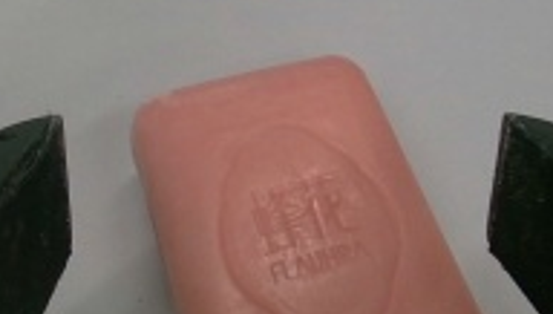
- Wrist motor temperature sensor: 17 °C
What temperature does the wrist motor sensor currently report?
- The wrist motor sensor reports a temperature of 17 °C.
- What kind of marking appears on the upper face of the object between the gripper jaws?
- Embossed lettering inside a rounded outline
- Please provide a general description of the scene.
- A pinkish-orange bar of soap with rounded corners lies on a plain, light grey surface. The dark jaws of a gripper are visible at the left and right edges of the image, open on either side of the bar.
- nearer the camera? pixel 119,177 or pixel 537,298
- pixel 537,298
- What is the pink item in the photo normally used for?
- It is normally used for washing the hands or body.
